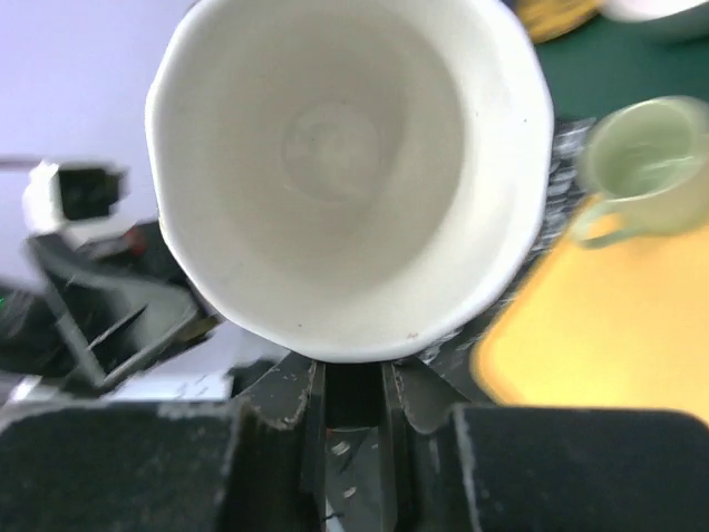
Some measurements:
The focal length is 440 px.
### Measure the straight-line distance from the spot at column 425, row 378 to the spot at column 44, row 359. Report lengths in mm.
My estimate is 327 millimeters.

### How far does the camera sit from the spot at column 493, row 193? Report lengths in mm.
Somewhere near 96 millimeters.

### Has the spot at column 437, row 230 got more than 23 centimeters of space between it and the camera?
No

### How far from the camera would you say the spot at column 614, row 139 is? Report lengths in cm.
It's 37.0 centimeters away.

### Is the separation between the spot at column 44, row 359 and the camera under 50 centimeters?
Yes

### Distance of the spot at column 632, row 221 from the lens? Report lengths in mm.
Looks like 366 millimeters.

